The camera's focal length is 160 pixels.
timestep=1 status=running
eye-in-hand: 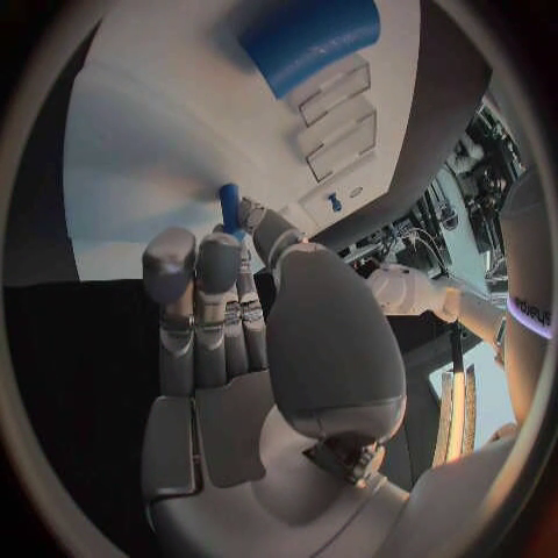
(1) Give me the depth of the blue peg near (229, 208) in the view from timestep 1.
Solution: 11.2 centimetres
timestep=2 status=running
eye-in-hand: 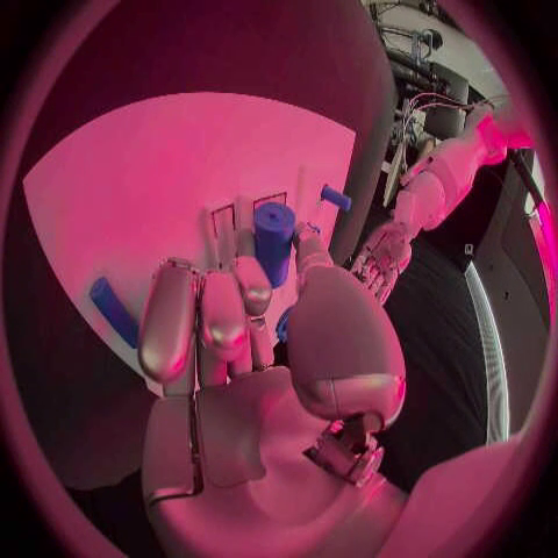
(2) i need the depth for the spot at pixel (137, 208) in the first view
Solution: 9.4 centimetres
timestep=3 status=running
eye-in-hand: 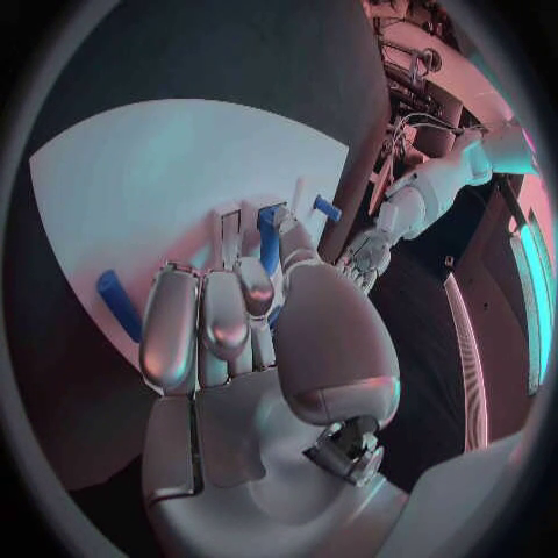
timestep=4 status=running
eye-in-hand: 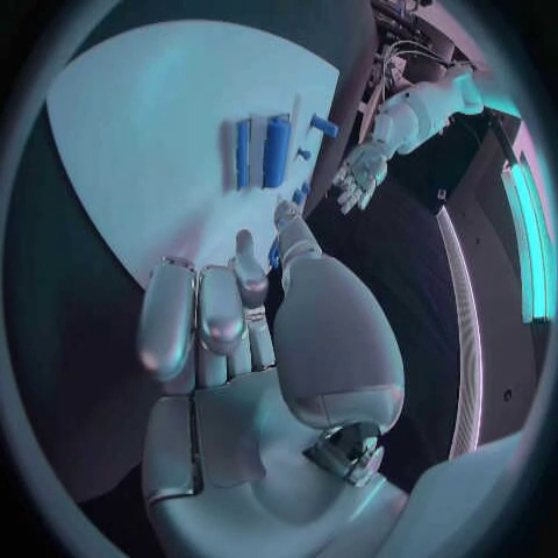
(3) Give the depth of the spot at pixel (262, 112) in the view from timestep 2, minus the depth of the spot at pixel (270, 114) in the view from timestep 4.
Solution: -3.3 centimetres
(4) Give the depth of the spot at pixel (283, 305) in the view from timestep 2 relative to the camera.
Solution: 30.2 centimetres
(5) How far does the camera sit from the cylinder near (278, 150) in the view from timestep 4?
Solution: 14.0 centimetres
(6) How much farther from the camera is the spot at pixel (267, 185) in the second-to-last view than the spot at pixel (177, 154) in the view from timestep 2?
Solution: 7.4 centimetres
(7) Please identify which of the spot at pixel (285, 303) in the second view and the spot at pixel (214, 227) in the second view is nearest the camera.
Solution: The spot at pixel (214, 227) in the second view
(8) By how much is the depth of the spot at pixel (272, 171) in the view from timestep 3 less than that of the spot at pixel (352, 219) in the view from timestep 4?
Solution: 101.0 centimetres
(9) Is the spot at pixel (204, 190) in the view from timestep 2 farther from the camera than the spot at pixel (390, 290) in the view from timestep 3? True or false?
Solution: False
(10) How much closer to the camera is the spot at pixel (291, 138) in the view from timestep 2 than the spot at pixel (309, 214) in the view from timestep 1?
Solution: 10.0 centimetres
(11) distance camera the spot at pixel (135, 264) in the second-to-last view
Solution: 8.4 centimetres
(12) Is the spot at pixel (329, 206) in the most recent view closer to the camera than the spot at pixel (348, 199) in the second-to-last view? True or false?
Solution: False
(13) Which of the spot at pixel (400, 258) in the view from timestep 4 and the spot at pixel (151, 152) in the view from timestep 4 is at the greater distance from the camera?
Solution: The spot at pixel (400, 258) in the view from timestep 4
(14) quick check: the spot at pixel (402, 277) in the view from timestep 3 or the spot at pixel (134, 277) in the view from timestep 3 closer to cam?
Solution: The spot at pixel (134, 277) in the view from timestep 3
